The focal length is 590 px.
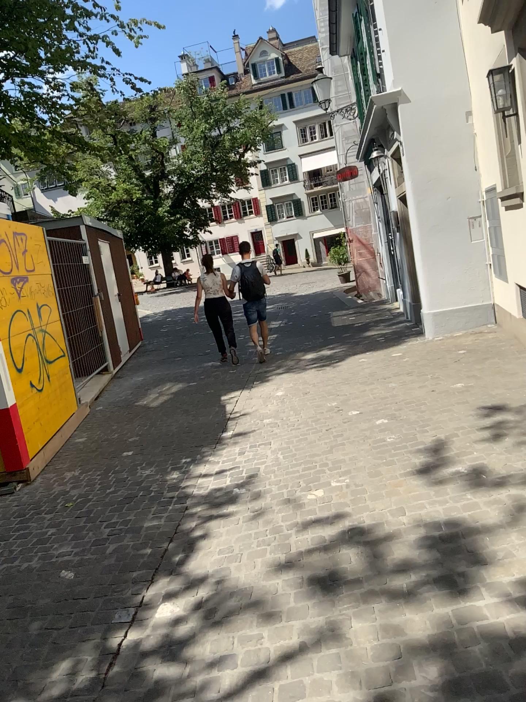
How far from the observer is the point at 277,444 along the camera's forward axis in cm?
450

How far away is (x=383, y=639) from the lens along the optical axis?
2.06 metres

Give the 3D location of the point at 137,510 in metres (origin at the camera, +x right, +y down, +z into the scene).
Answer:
(-0.81, 1.03, 3.75)

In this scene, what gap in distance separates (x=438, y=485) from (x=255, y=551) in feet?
3.37

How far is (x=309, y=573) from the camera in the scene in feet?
8.50

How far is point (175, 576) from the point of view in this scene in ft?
9.37

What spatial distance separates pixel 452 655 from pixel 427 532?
80 cm

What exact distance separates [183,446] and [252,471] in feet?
3.40

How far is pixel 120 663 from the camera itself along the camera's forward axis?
7.51 feet

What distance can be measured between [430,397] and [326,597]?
2542 mm

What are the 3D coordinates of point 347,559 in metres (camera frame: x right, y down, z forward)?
(0.38, 0.94, 2.62)

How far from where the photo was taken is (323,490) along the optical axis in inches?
135

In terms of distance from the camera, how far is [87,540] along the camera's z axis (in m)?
3.43

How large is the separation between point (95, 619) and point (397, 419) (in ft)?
8.26

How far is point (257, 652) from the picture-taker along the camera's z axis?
2154 mm

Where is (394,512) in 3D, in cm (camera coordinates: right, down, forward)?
(65, 82, 294)

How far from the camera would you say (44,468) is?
15.9 feet
